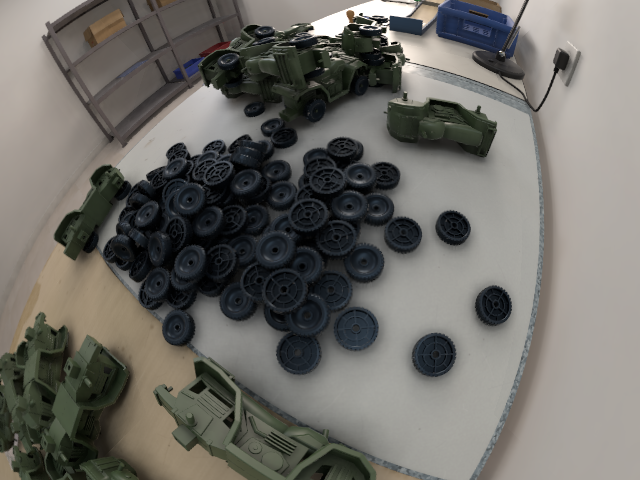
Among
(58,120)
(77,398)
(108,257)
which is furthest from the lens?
(58,120)

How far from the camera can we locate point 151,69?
2.270 m

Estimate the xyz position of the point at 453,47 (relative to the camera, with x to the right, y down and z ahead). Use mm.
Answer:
(417, -601, 568)

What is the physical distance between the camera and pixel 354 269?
0.825ft

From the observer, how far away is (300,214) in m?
0.267

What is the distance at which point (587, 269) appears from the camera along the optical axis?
0.568ft

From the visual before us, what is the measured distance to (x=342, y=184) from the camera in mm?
274

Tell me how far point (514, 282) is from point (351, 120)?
0.336 m

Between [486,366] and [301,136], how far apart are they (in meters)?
0.392

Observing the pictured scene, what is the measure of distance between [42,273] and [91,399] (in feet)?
1.326

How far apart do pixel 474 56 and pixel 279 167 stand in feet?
2.192

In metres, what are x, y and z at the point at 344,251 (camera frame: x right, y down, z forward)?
(0.024, 0.011, 0.248)

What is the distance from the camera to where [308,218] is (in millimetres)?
258

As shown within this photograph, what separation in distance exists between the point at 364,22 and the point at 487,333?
58.1 centimetres

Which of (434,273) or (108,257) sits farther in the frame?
(108,257)

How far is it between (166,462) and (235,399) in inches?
6.44

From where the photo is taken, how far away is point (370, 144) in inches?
13.94

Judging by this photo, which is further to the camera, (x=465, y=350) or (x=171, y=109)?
(x=171, y=109)

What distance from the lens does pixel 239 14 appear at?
2387mm

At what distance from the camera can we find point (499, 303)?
8.29 inches

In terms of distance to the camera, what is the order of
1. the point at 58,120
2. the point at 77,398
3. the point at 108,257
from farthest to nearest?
1. the point at 58,120
2. the point at 108,257
3. the point at 77,398

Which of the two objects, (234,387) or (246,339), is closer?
(234,387)

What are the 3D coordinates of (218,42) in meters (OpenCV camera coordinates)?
(-1.548, -3.011, 2.895)
